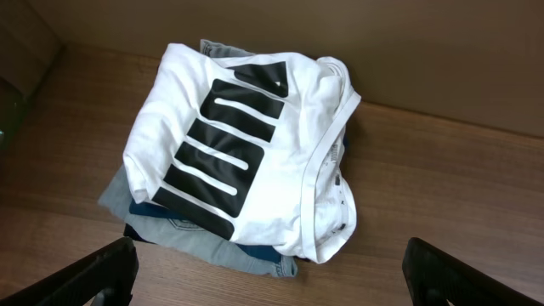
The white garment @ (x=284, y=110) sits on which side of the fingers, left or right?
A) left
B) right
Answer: B
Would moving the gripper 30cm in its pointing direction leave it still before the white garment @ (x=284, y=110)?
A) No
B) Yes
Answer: A
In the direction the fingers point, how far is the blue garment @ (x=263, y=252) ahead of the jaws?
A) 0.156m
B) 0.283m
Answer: A
